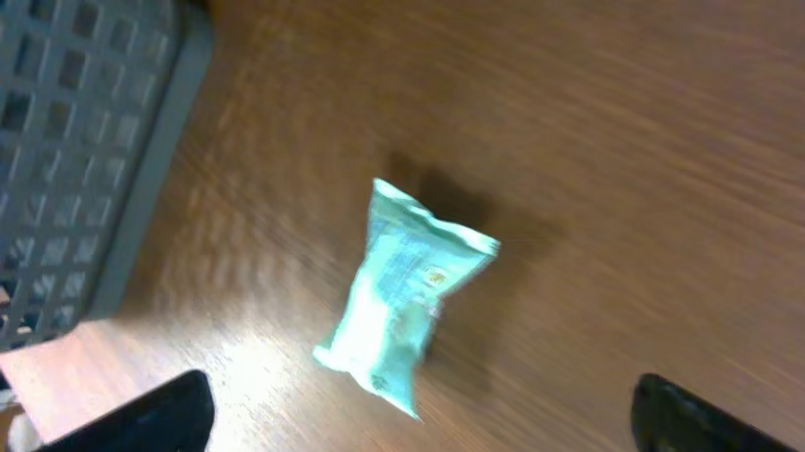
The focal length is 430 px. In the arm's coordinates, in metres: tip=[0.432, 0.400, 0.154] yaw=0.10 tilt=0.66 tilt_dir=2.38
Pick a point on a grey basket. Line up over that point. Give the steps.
Grey basket: at (104, 58)
Going straight down, the gripper lands at: (554, 316)
Error right in the image ≈ -0.295 m
Error up in the image ≈ 0.172 m
Image right, in the arm's axes = (cos(yaw), sin(yaw)) = (cos(0.10), sin(0.10)) = (0.995, 0.100)
Image up, in the arm's axes = (-sin(yaw), cos(yaw)) = (-0.100, 0.995)
Move = error right * image right + error up * image up = -0.295 * (0.995, 0.100) + 0.172 * (-0.100, 0.995) = (-0.311, 0.142) m
New position = tip + move = (0.432, 0.400) + (-0.311, 0.142) = (0.121, 0.542) m
Length of the move = sqrt((-0.311)^2 + 0.142^2) = 0.342 m
Lined up before moving (within 0.02 m)? 0.342 >= 0.02, so no
